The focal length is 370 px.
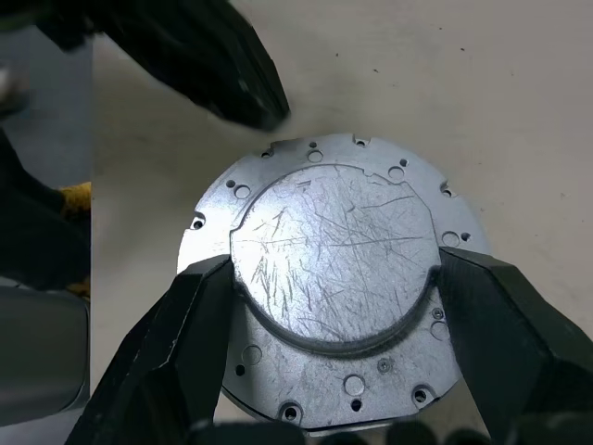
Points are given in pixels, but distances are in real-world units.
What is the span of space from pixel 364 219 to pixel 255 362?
0.156 ft

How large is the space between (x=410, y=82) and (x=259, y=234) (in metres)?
0.140

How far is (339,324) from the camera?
0.089 metres

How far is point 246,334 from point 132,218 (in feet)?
0.292

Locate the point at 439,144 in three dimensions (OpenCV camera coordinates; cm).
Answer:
(7.0, -4.0, 17.4)

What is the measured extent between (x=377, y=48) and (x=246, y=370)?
18.8 cm

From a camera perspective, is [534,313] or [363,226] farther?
[363,226]

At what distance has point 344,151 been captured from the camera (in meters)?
0.116

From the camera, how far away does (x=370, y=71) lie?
19.5 cm

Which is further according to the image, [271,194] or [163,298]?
[271,194]

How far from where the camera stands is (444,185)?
11.3 centimetres

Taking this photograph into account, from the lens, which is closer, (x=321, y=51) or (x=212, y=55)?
(x=212, y=55)

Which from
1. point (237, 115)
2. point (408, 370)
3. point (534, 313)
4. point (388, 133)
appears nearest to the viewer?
point (534, 313)

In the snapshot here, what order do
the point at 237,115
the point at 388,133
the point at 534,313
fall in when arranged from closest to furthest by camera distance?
1. the point at 534,313
2. the point at 237,115
3. the point at 388,133

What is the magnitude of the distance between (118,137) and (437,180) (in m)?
0.145

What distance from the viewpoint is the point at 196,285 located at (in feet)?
0.255

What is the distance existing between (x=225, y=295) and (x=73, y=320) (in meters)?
0.248

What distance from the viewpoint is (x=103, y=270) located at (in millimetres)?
143

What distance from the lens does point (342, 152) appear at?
0.381 feet

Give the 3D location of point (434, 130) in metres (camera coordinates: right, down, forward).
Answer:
(0.069, -0.048, 0.178)

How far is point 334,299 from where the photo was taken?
92mm

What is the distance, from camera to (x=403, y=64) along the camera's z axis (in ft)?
0.652

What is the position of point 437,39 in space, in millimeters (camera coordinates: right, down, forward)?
(84, -109, 209)
